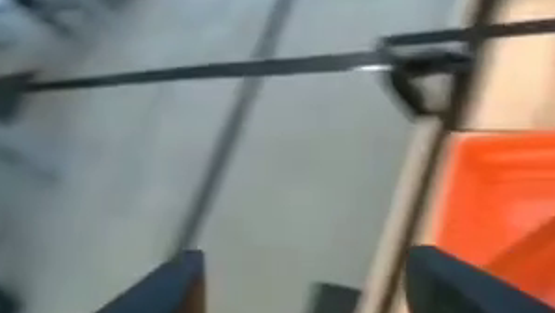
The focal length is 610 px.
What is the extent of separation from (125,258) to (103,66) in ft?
4.42

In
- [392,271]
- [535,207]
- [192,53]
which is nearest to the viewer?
[535,207]

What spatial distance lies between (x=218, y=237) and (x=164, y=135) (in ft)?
2.28

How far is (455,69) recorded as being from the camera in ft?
2.02

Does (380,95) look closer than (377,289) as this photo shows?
No

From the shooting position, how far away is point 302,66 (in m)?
2.21

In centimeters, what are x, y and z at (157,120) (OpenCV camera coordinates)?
(-53.3, -15.9, 265.0)

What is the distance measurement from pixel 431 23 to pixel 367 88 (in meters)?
0.28

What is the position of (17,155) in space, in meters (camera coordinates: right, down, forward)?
(-1.333, -0.004, 3.026)

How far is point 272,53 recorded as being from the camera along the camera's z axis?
2.37 metres

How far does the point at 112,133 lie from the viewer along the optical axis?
2.86m

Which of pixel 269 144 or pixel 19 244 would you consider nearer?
pixel 269 144

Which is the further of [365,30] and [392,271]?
[365,30]

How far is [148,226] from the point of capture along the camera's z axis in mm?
2339

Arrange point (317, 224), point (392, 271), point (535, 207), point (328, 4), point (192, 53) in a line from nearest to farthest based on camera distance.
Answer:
point (535, 207), point (392, 271), point (317, 224), point (328, 4), point (192, 53)

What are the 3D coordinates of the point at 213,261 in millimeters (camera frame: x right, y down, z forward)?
(-217, 353, 2008)

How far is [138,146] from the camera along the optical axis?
104.30 inches

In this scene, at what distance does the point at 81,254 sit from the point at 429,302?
2.63m

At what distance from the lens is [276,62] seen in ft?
7.60

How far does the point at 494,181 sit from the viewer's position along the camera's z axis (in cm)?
48.5

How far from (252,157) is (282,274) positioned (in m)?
0.49

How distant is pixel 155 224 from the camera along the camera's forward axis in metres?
2.30

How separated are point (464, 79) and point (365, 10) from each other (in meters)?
1.60
